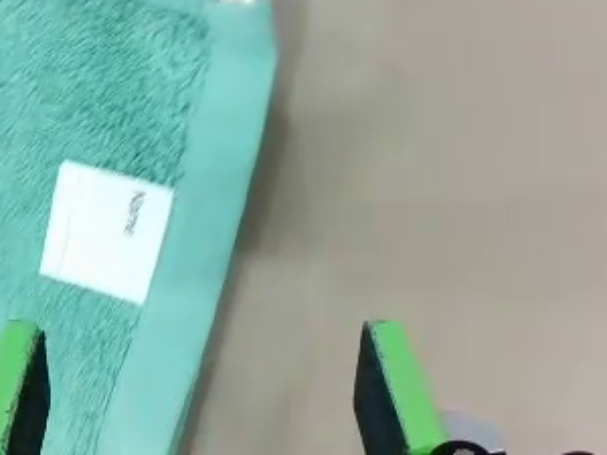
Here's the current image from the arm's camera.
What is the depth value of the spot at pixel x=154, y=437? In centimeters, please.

The camera is 20 centimeters from the spot at pixel x=154, y=437.

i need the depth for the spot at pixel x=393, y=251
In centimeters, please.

Close to 20 centimeters.

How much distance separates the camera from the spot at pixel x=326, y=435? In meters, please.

I'd say 0.21 meters.

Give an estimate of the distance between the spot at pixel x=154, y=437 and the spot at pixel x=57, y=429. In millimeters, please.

I'd say 32 millimeters.

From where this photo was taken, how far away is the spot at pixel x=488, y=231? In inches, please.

It's roughly 8 inches from the lens.

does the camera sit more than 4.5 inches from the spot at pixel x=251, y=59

Yes

